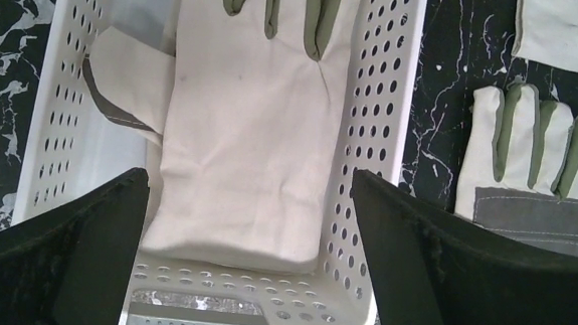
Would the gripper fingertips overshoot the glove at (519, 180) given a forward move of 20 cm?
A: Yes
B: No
A
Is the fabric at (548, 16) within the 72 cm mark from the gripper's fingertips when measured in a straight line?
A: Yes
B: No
A
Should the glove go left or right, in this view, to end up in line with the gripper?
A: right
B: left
B
